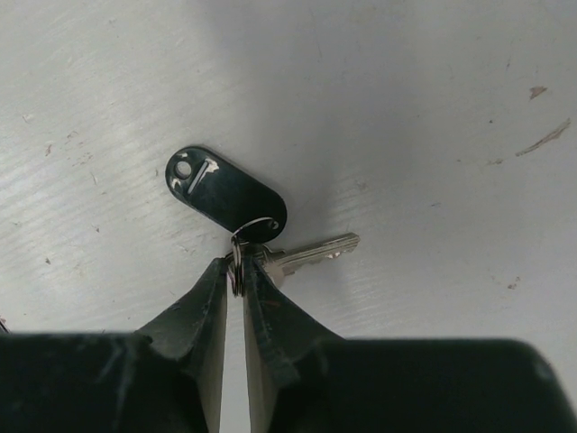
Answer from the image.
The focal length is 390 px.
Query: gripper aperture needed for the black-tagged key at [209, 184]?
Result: approximately 22 mm
